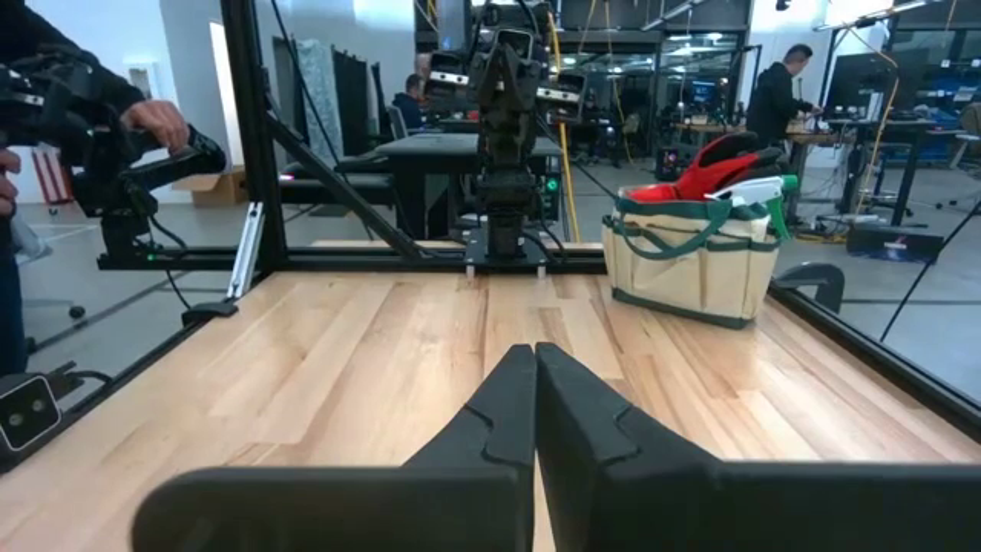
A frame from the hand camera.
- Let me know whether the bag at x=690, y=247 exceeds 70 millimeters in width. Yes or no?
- Yes
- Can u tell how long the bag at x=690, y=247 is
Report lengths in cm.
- Approximately 19.5 centimeters
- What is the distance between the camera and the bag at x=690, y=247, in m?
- Approximately 0.556 meters
